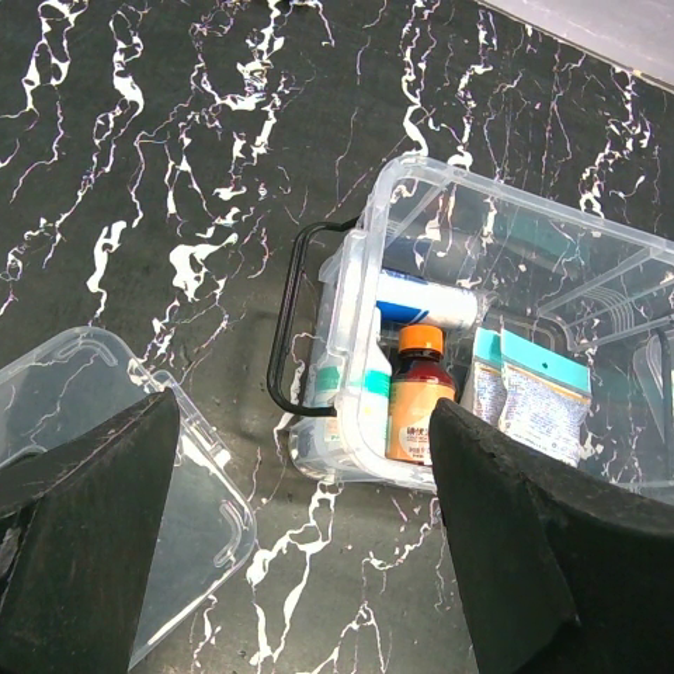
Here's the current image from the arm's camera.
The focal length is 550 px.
Q: Should the robot move its gripper left or right to get away from the amber bottle at x=419, y=400?
(a) left (b) right
A: (a)
Q: In this view, are the fingertips located to the left of the white tube at x=430, y=298?
(a) Yes (b) No
A: (a)
Q: If the gripper travels 8.3 cm the way it's pointing, do its fingertips stop short of the point level with the white tube at x=430, y=298?
(a) No (b) Yes
A: (b)
Q: Direction in the image for moving the amber bottle at x=419, y=400 to the white tube at x=430, y=298? Pick up or down.
(a) down (b) up
A: (b)
